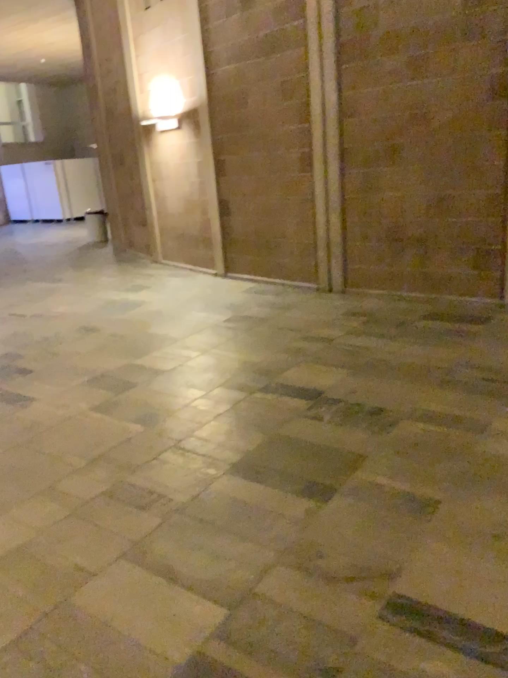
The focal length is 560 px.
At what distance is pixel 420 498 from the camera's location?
2547 millimetres

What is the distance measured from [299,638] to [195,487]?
1053 mm

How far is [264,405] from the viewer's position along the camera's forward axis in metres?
3.63

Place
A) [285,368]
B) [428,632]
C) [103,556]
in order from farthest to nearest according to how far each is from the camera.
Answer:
[285,368] → [103,556] → [428,632]

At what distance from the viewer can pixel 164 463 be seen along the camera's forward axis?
3043mm

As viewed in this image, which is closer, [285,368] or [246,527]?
[246,527]

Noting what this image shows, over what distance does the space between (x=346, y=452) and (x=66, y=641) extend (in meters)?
1.60

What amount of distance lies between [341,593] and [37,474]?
1812mm

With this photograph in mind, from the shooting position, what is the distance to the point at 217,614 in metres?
2.01

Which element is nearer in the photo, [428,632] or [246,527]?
[428,632]

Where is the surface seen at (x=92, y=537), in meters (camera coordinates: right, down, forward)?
(-0.71, 0.91, 2.48)

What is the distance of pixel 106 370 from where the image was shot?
4.47 metres

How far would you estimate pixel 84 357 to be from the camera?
481cm

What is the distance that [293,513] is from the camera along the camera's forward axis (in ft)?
8.30

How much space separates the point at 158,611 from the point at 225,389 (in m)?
1.98

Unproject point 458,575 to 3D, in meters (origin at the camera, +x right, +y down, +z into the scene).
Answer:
(0.76, 0.90, 2.08)

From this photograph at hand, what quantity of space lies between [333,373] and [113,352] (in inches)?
77.6

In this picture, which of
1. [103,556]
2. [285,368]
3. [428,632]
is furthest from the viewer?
[285,368]

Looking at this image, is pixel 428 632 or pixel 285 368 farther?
pixel 285 368

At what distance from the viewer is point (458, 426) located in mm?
3135

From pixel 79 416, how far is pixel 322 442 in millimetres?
1638

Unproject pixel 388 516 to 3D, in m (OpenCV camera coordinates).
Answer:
(0.59, 0.80, 2.44)

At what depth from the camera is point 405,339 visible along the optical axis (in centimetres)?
457
